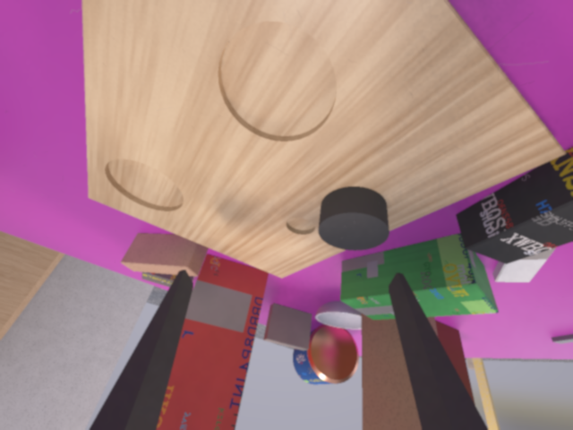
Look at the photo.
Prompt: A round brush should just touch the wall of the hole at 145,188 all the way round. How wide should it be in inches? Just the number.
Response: 1.8

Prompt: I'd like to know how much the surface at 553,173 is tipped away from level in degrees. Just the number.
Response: 90

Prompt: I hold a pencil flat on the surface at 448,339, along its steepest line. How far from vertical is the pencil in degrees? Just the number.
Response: 0

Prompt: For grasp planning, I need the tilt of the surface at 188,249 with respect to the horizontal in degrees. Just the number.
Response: 90

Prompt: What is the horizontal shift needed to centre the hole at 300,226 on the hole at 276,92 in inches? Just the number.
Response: 3.4

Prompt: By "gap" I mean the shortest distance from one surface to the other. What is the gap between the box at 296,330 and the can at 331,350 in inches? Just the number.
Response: 0.5

